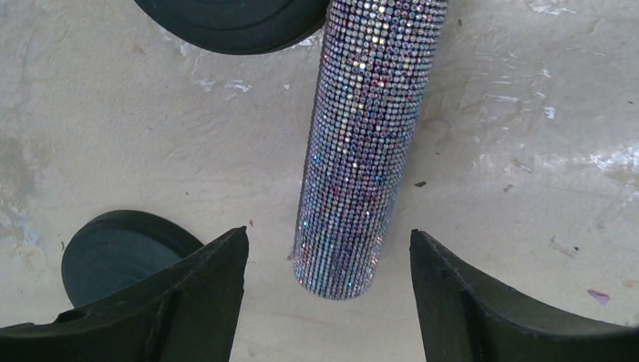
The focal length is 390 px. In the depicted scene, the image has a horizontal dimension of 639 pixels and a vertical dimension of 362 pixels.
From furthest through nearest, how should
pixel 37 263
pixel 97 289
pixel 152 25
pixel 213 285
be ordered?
pixel 37 263
pixel 97 289
pixel 152 25
pixel 213 285

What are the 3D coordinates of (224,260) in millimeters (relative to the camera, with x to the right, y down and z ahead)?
(-28, 24, 120)

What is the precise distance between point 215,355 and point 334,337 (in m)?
0.13

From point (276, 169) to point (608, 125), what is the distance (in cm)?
14.6

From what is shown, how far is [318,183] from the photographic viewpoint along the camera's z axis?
150 mm

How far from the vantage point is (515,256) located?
180 mm

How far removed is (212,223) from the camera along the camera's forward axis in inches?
8.74

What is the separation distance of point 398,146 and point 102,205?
0.614ft

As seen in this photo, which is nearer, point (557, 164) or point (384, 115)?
point (384, 115)

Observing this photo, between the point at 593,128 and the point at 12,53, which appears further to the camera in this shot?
the point at 12,53

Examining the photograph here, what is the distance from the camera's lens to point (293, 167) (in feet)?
0.63

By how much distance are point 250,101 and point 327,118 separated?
60mm

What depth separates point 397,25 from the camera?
0.12 meters

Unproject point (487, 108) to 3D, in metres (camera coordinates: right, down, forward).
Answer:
(0.069, -0.030, 0.156)

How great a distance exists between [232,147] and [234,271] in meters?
0.08

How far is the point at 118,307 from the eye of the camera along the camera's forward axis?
0.08 metres

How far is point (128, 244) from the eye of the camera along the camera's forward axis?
0.23 metres

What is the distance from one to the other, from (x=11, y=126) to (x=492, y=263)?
27.2 centimetres

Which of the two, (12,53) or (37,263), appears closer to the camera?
(12,53)

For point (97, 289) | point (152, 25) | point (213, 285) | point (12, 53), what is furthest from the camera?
point (97, 289)

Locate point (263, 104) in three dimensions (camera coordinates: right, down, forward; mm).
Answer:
(-25, -36, 184)

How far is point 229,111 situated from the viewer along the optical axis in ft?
0.62

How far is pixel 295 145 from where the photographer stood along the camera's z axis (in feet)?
0.62
